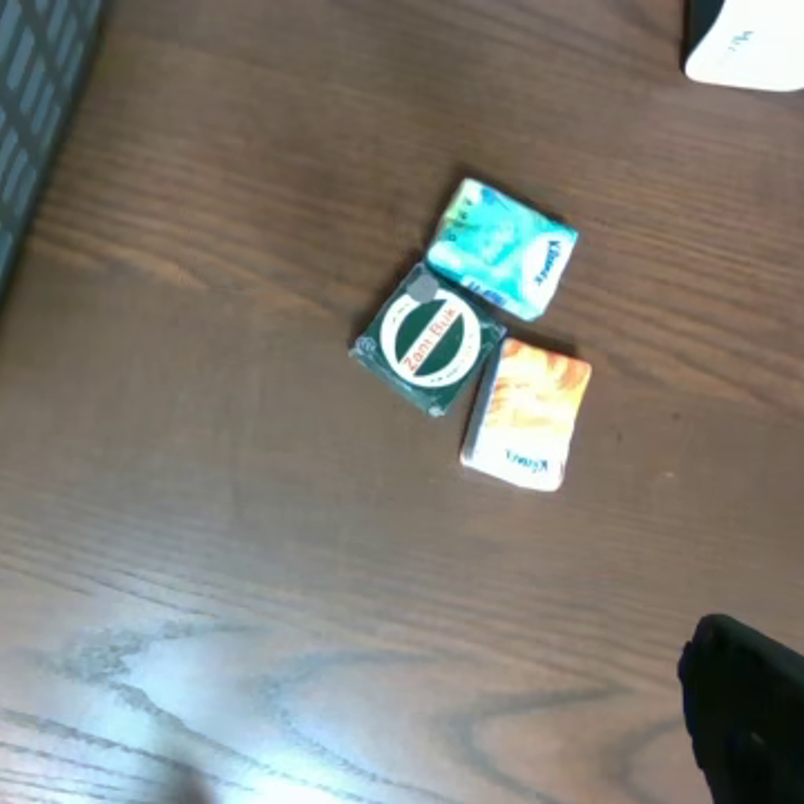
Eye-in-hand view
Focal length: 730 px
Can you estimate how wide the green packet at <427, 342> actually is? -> Around 6.4 centimetres
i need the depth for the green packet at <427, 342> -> Around 40.0 centimetres
